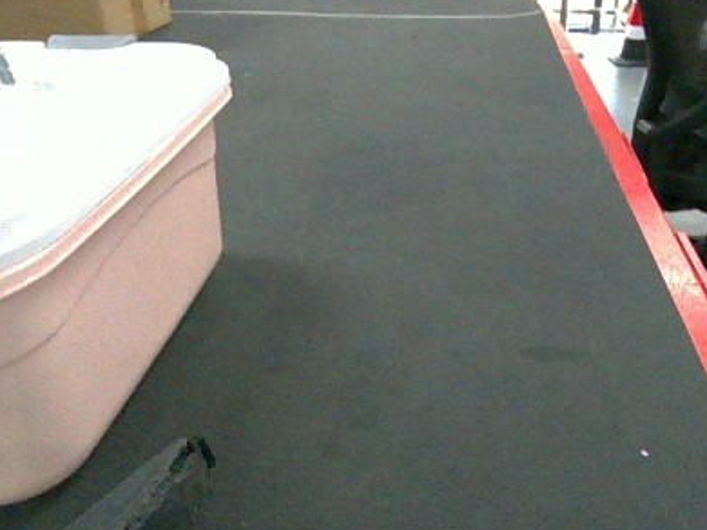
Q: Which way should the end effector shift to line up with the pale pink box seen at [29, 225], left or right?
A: Left.
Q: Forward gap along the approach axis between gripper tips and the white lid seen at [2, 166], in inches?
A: 9.5 inches.
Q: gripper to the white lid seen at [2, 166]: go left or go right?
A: Left.
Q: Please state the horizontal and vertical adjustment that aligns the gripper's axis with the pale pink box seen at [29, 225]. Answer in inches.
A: 6.9 inches to the left, 2.1 inches down.
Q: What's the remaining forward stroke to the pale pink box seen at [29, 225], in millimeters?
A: 194 millimeters.
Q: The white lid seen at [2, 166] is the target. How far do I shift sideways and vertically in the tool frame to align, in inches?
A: 8.3 inches to the left, 1.8 inches down.
